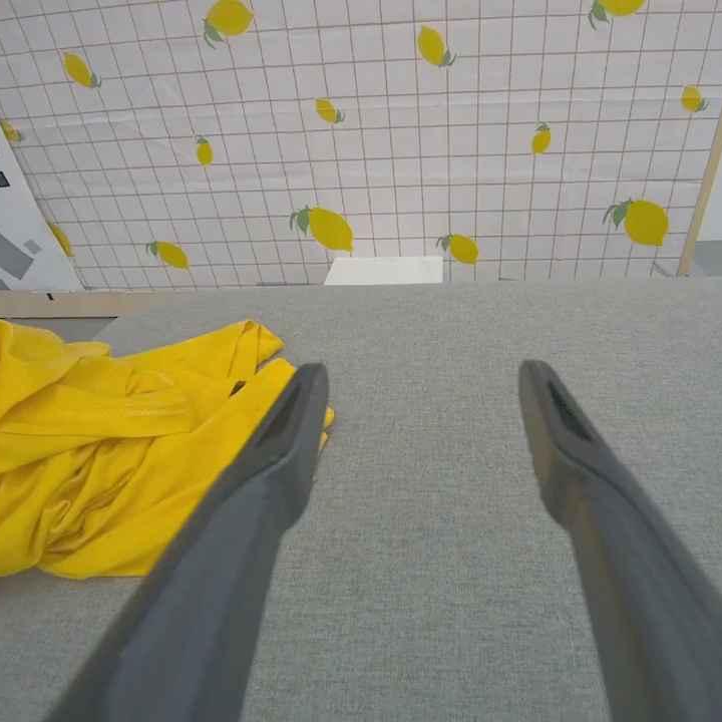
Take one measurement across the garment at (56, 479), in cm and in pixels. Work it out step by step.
Real size ≈ 12.8 cm
Edge pixels: (30, 328), (73, 578)
Apparent size = √((73 - 30)² + (578 - 328)²) = 254 px
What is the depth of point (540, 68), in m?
0.76
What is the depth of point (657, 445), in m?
0.27
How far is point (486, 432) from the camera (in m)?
0.28
